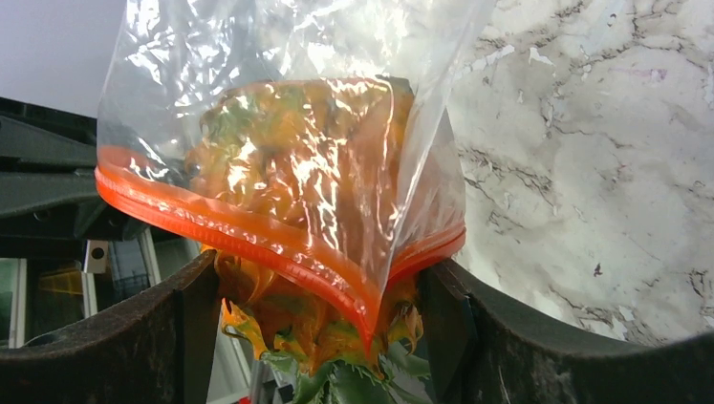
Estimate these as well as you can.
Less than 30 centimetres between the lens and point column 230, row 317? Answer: Yes.
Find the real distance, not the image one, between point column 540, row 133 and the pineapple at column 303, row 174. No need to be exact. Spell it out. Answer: Twenty centimetres.
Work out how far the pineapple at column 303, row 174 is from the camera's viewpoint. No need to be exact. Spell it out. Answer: Eleven centimetres.
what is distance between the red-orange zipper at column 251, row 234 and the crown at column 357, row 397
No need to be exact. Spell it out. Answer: Five centimetres.
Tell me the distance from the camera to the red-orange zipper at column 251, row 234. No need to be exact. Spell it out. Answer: Ten centimetres.
